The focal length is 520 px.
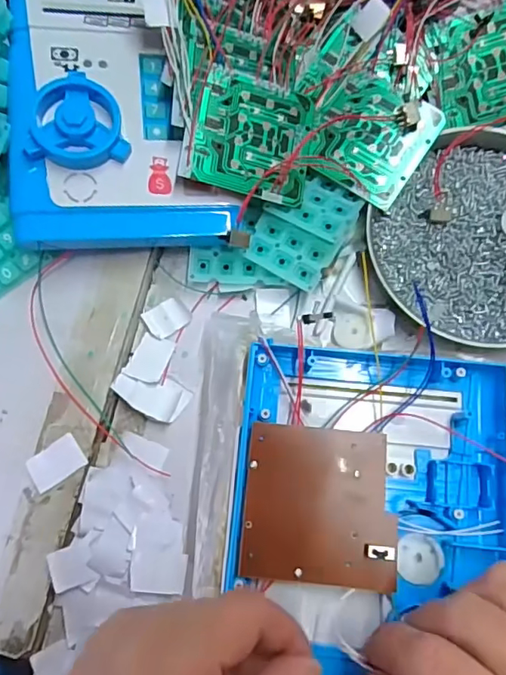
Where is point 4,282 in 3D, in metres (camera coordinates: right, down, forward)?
(-0.148, -0.033, 0.310)

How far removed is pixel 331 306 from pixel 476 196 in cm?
11.7

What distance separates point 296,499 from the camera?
25.6 centimetres

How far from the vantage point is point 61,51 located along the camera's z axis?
30.0 centimetres

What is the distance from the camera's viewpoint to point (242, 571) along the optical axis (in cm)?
24.4

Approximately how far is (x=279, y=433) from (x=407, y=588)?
9.6 centimetres

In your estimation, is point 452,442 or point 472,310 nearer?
point 452,442

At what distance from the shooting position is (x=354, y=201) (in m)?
0.31

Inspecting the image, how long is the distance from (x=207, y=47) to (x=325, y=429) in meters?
0.23

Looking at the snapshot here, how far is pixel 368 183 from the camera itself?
0.31 m

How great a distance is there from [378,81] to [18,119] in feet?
0.70

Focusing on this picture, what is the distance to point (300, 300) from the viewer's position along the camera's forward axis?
321mm

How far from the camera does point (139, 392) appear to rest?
30.1 cm

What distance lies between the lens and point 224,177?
0.29 m

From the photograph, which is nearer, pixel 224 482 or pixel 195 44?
pixel 224 482

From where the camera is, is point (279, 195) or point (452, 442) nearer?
point (452, 442)

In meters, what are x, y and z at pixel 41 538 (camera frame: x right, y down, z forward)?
(-0.113, 0.107, 0.276)

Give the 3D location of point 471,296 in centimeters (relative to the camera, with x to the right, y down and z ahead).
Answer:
(13.2, -2.5, 31.3)

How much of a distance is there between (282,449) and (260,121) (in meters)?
0.19

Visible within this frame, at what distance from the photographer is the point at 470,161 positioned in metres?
0.33

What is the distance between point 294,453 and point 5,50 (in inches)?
10.97
